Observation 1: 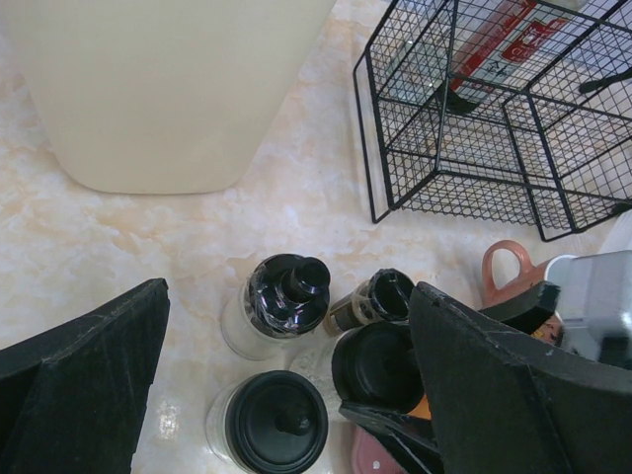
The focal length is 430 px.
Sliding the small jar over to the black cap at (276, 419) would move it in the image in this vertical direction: down.
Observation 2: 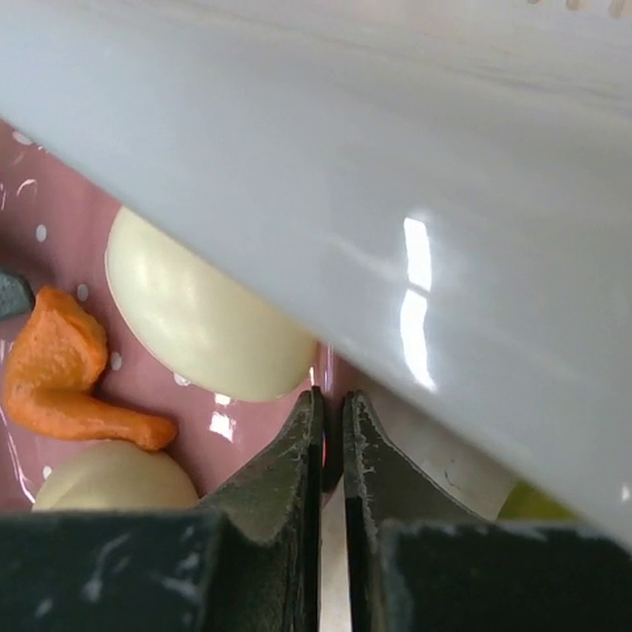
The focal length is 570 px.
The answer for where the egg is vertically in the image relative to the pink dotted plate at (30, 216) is down.
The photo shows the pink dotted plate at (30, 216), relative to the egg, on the left.
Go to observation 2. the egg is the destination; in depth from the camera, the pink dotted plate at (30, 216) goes closer
